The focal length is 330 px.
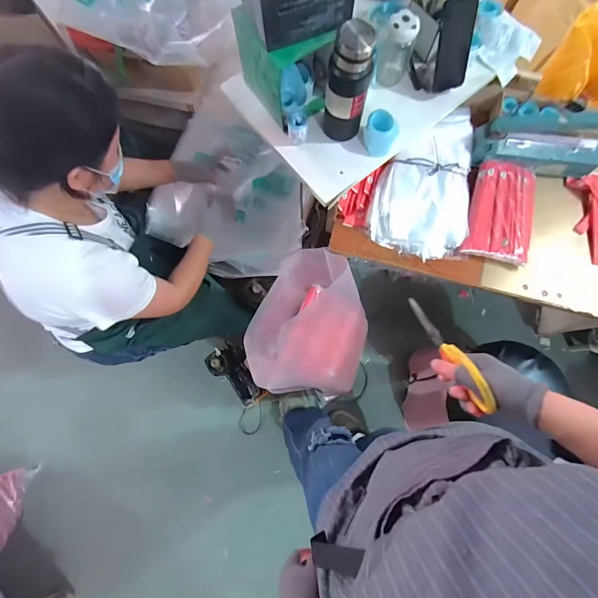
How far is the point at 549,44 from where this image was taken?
3.643ft

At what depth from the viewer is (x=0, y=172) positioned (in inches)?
19.55

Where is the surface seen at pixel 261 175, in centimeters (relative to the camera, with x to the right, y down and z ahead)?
(-11.5, -37.7, 101.5)

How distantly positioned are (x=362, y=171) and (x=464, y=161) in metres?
0.28

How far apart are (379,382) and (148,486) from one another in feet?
3.05

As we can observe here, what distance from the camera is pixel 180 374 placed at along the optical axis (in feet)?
4.19

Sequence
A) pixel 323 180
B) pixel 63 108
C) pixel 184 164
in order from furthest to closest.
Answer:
pixel 184 164 → pixel 323 180 → pixel 63 108

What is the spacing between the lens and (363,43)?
560 millimetres

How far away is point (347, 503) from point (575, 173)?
0.93 metres

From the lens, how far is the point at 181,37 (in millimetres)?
895

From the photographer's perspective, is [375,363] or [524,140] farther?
[375,363]

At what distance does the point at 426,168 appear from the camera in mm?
798

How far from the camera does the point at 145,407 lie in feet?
4.09

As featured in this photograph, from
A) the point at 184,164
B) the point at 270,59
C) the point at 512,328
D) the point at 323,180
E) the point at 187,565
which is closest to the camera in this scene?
the point at 270,59

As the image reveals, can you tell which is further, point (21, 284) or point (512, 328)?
point (512, 328)

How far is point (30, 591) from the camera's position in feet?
3.45

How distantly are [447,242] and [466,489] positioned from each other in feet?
2.19

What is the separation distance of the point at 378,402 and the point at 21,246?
3.647ft

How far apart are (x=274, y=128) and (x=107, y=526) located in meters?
1.42

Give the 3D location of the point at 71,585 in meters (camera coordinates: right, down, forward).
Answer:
(-0.767, 0.963, 1.117)

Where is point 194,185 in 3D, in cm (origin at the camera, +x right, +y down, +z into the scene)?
(-30.8, -33.3, 97.6)

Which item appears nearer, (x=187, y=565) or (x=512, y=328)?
(x=187, y=565)

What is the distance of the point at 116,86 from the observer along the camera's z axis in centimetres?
102.0
